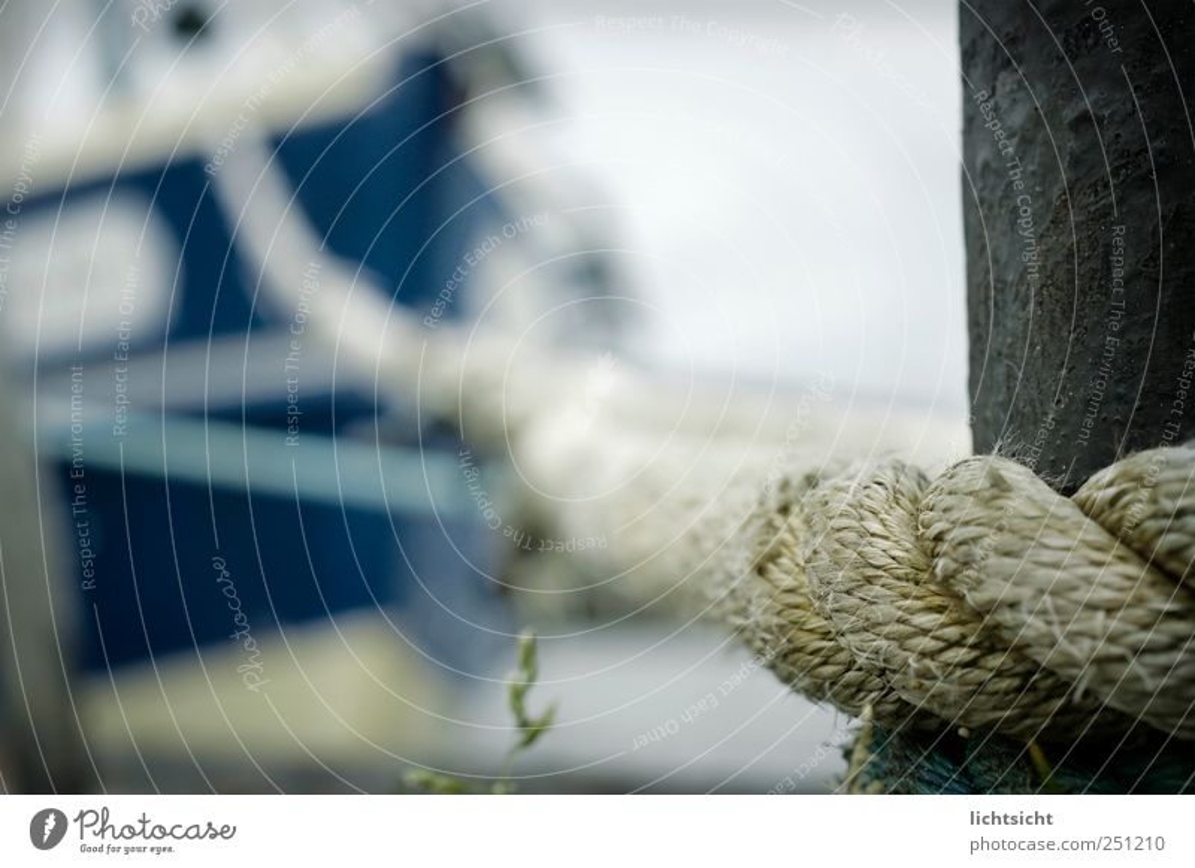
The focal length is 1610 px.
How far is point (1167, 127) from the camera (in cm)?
64.3
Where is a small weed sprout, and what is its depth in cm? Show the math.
Location: (522, 723)
Opposite edges: (451, 794), (538, 655)
Span in the image = √((538 - 451)² + (794 - 655)²) = 164 px
Actual span ≈ 7.0 cm
Distance from the camera = focal length × actual span / span in the image = 1610 × 7.0 / 164 = 68.7 cm
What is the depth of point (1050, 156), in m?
0.663
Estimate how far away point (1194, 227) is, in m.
0.639
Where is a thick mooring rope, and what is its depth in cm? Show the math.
Location: (817, 529)
Opposite edges: (227, 193), (1191, 671)
Span in the image = √((1191 - 227)² + (671 - 193)²) = 1076 px
Actual span ≈ 42.9 cm
Distance from the camera = focal length × actual span / span in the image = 1610 × 42.9 / 1076 = 64.2 cm
